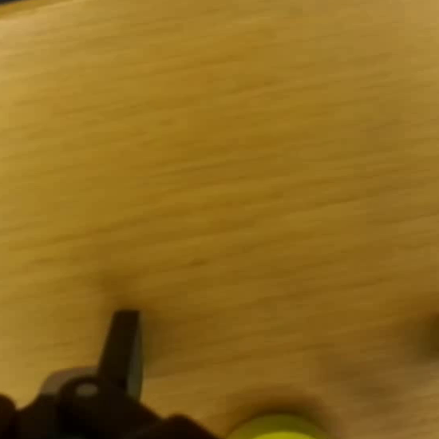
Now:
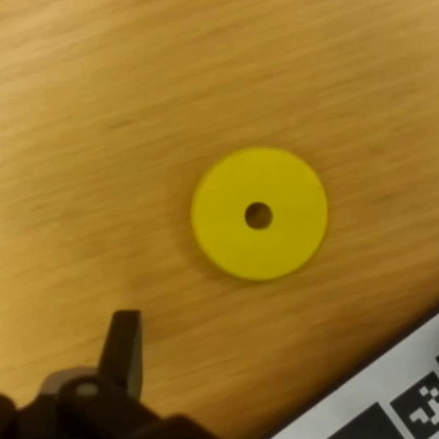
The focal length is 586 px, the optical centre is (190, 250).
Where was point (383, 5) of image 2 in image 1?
[430, 296]
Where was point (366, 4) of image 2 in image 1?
[414, 293]
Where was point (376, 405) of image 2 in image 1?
out of view
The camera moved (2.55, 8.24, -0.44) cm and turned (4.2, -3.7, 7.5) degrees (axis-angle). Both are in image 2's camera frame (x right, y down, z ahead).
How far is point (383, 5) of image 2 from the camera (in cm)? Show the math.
Match in image 1: (430, 296)
Lens distortion: small
Without the rotation = (430, 296) rotated by (-4.2, 3.7, -7.5) degrees = (484, 306)
Shift in y = 306 − 5 = 301 px
Pixels from centre = 306 − 250 = 56 px
Depth = (focal length × move down − pixels from centre × move ahead) ÷ shift = (586 × 8.24 − 56 × (-0.44)) ÷ 301 = (4828.64 − (-24.64)) ÷ 301 = 4853.28 ÷ 301 = 16.1 cm
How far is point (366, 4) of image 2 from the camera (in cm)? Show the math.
Match in image 1: (414, 293)
Lens distortion: small
Without the rotation = (414, 293) rotated by (-4.2, 3.7, -7.5) degrees = (467, 305)
Shift in y = 305 − 4 = 301 px
Pixels from centre = 305 − 250 = 55 px
Depth = (focal length × move down − pixels from centre × move ahead) ÷ shift = (586 × 8.24 − 55 × (-0.44)) ÷ 301 = (4828.64 − (-24.2)) ÷ 301 = 4852.84 ÷ 301 = 16.1 cm
